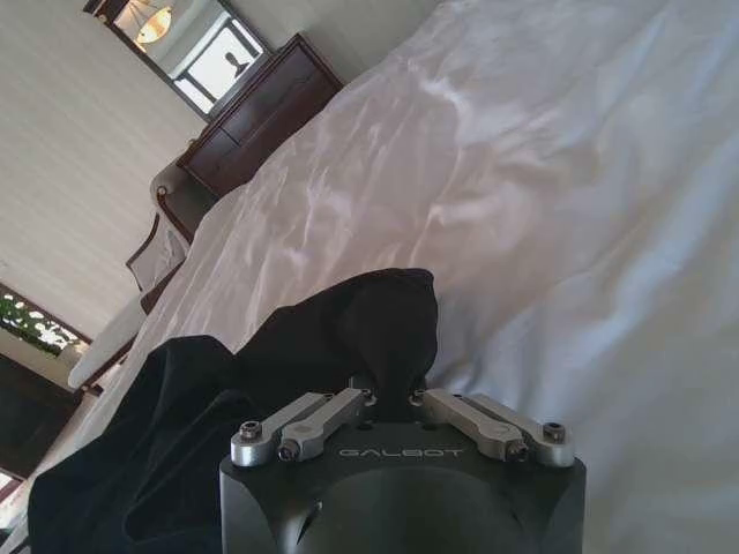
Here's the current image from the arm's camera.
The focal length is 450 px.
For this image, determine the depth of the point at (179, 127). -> 3.31 m
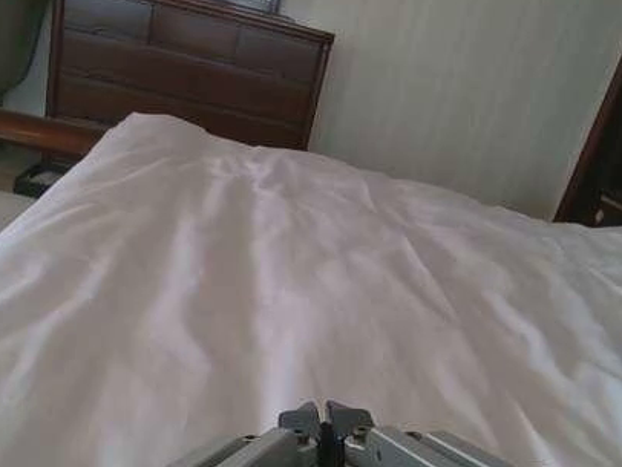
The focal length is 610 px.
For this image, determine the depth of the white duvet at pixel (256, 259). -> 0.67 m
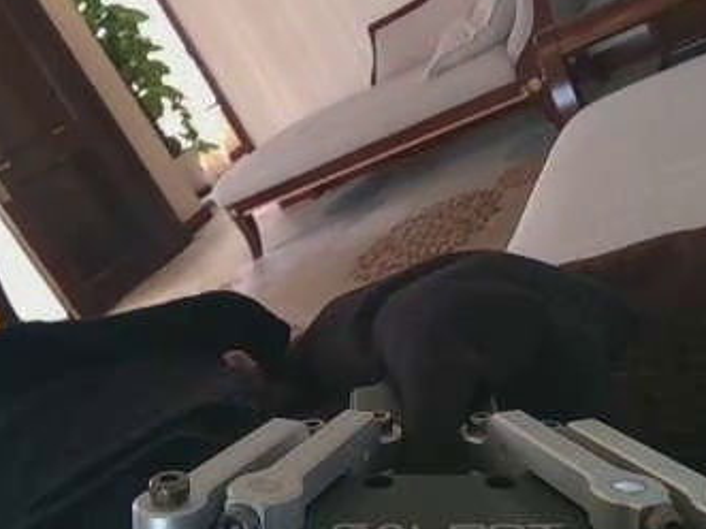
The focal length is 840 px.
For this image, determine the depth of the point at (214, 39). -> 4.06 m
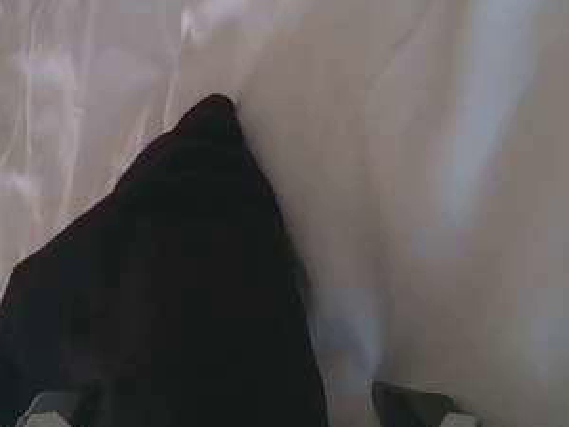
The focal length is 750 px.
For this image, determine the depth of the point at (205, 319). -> 0.23 m
